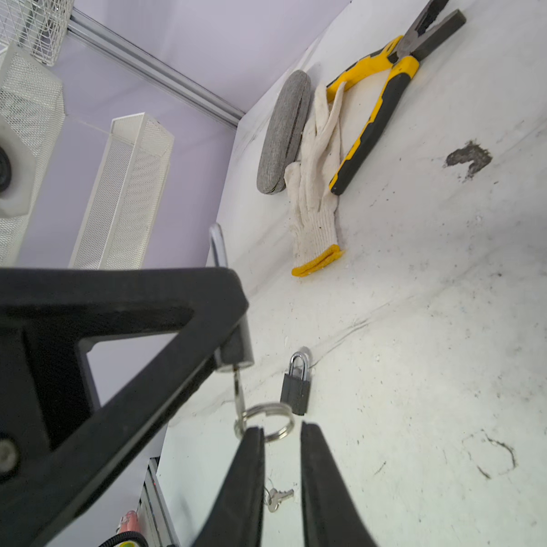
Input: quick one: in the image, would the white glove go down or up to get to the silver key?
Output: Down.
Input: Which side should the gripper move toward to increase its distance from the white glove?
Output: Left.
